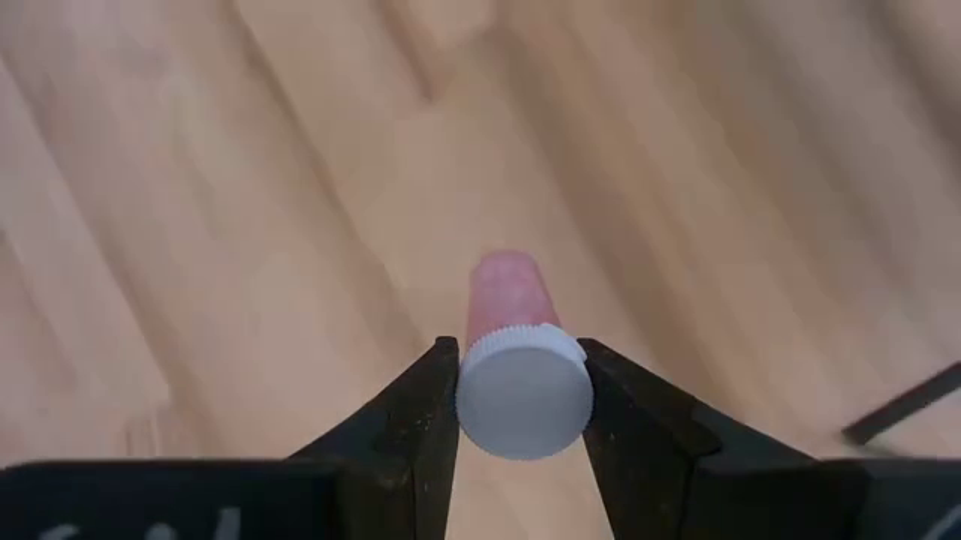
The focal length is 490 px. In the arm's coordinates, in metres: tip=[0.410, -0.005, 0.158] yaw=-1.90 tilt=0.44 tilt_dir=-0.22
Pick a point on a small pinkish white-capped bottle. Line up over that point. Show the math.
Small pinkish white-capped bottle: at (511, 360)
Spot straight below the gripper: (525, 354)
Gap right in the image ≈ -0.003 m
Gap up in the image ≈ 0.001 m
Image right, in the arm's axes = (cos(yaw), sin(yaw)) = (cos(-1.90), sin(-1.90)) = (-0.323, -0.946)
Image up, in the arm's axes = (-sin(yaw), cos(yaw)) = (0.946, -0.323)
Move = gap right × image right + gap up × image up = -0.003 × (-0.323, -0.946) + 0.001 × (0.946, -0.323) = (0.002, 0.003) m
Target = tip + move = (0.410, -0.005) + (0.002, 0.003) = (0.412, -0.002) m
Distance to move = √(0.002² + 0.003²) = 0.004 m
Lined up before moving (within 0.02 m)? 0.004 < 0.02, so yes
